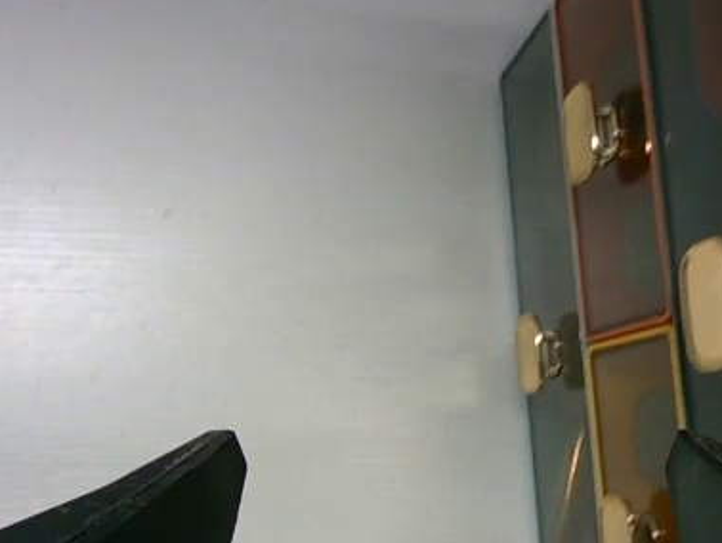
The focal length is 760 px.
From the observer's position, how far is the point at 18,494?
0.354 m

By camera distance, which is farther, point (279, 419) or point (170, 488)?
point (279, 419)

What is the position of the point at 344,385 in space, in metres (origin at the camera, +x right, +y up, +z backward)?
(-0.008, -0.059, -0.387)

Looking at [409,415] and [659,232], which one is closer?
[659,232]

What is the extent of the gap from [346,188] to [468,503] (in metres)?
0.179

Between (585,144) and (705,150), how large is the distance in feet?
0.222

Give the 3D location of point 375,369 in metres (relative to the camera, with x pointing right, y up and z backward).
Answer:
(0.008, -0.051, -0.391)

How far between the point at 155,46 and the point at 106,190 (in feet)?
0.261

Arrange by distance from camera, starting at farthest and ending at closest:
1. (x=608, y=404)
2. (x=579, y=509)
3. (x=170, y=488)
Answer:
(x=579, y=509) > (x=608, y=404) > (x=170, y=488)

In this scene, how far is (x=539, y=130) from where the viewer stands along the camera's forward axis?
0.379 meters

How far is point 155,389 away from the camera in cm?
37.3

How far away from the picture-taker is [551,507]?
1.205 ft

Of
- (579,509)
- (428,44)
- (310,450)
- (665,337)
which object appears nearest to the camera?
(665,337)

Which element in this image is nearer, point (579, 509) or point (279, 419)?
point (579, 509)

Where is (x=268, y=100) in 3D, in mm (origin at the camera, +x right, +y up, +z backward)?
(-47, 89, -412)

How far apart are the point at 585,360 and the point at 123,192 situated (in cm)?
23.8

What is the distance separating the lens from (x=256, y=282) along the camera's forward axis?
391mm

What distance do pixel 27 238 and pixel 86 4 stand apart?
0.123 meters

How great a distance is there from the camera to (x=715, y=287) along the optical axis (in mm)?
209

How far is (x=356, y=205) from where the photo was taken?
16.06 inches

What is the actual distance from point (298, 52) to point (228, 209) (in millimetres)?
95

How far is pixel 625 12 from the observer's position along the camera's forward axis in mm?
289

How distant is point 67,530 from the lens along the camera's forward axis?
3.76 inches
